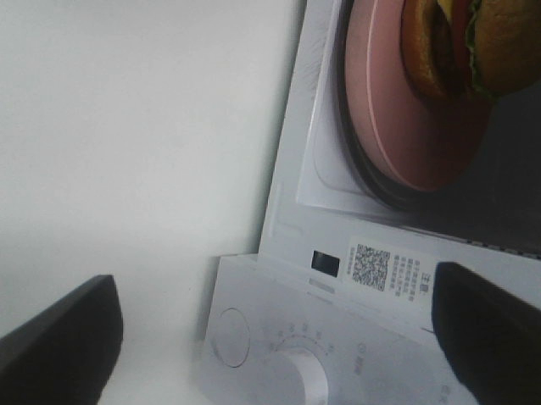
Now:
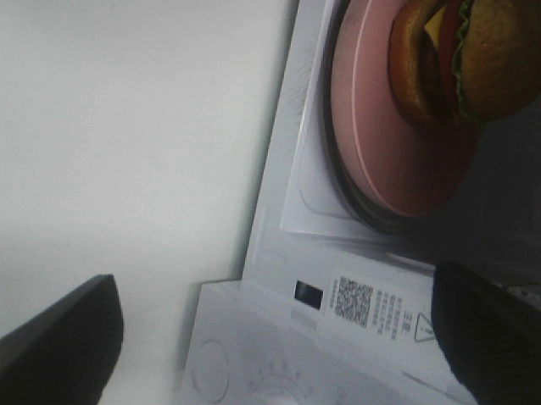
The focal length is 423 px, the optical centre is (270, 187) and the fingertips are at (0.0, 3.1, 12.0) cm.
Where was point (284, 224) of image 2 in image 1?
[300, 198]
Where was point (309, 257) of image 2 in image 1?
[325, 228]
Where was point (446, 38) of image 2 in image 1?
[459, 12]
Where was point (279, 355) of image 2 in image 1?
[299, 318]
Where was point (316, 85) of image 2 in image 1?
[329, 61]
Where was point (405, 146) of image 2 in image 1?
[417, 123]
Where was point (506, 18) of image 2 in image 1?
out of view
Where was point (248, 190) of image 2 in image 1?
[263, 165]
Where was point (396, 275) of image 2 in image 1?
[413, 240]
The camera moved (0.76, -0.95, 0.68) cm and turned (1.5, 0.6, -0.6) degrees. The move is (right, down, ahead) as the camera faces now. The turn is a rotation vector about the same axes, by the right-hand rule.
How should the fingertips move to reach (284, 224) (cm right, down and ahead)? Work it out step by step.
Same point in image 1: (300, 198)
Lens distortion: small
Corrected for the turn = (300, 198) rotated by (-1.5, -0.6, 0.6) degrees = (295, 209)
Shift in y = 209 − 224 = -15 px
Pixels from centre = 209 − 187 = 22 px
Depth = (focal length × move down − pixels from centre × move ahead) ÷ shift = (423 × (-0.95) − 22 × 0.68) ÷ (-15) = (-401.85 − 14.96) ÷ (-15) = -416.81 ÷ (-15) = 27.8 cm
Right of the camera = (x − centre x) × depth ÷ focal length = (284 − 270) × 27.8 ÷ 423 = 0.9 cm
Down from the camera = (y − centre y) × depth ÷ focal length = (224 − 187) × 27.8 ÷ 423 = 2.4 cm
From the fingertips = (right, down, depth) − fingertips = (0.9, 2.4, 27.8) − (0.0, 3.1, 12.0) = (0.9, -0.7, 15.8) cm
Would closing now pinch that exact spot? no
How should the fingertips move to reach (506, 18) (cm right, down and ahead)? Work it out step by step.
Same point in image 1: out of view, so can't triangulate
Depth ≈ 25.2 cm
Right of the camera ≈ 13.9 cm
Down from the camera ≈ -10.0 cm
From the fingertips = (right, down, depth) − fingertips = (13.9, -10.0, 25.2) − (0.0, 3.1, 12.0) = (13.9, -13.1, 13.2) cm
Would closing now pinch that exact spot? no
